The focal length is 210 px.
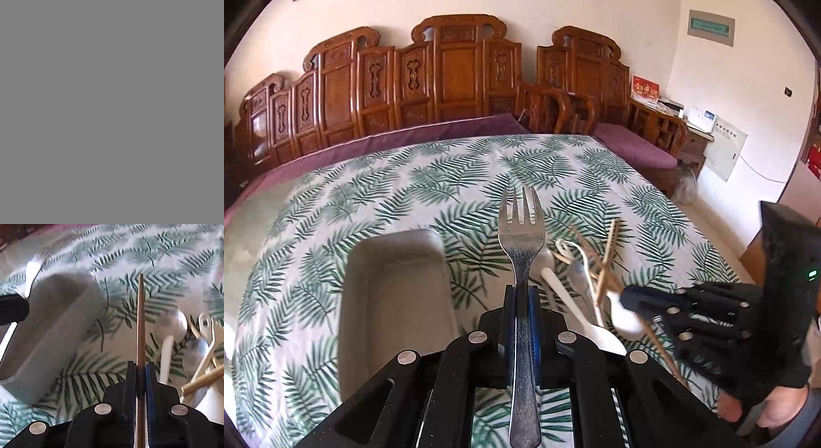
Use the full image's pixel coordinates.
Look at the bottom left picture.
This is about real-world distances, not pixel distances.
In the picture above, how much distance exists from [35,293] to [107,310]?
13.3cm

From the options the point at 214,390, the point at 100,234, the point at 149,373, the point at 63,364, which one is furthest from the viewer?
the point at 100,234

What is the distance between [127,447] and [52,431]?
30 millimetres

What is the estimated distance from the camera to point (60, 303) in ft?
1.220

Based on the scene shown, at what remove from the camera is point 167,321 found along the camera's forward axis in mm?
271

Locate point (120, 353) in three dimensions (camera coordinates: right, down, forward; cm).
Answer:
(1.1, 2.1, 25.7)

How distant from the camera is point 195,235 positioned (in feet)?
1.441

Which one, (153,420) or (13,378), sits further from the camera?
(13,378)

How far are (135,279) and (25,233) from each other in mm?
1808

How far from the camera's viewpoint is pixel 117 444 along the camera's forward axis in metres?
0.070

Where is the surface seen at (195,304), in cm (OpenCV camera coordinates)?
(11.8, -4.4, 27.7)

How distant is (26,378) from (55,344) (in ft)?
0.183

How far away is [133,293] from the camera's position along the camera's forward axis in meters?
0.335

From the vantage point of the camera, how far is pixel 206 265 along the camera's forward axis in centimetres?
33.6

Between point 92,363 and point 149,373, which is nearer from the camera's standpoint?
point 149,373

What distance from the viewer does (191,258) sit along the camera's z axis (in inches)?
14.37

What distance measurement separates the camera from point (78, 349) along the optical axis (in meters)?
0.284
